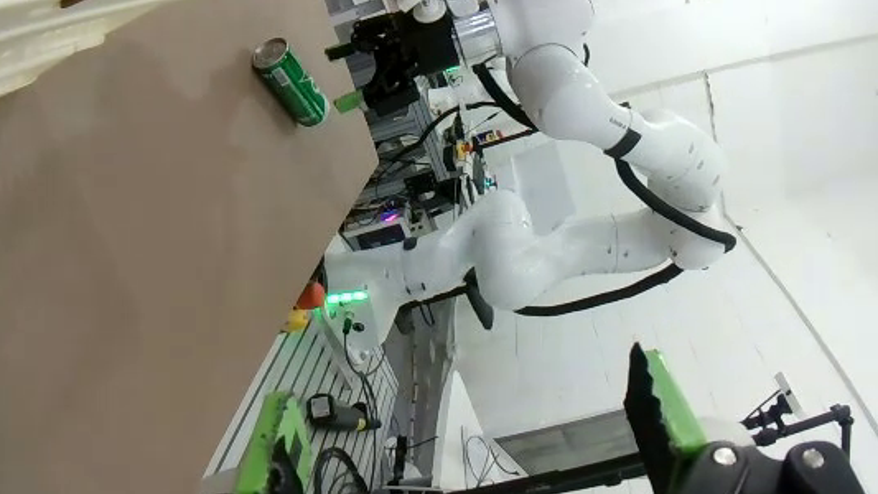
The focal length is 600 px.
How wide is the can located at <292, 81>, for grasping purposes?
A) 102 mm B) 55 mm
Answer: B
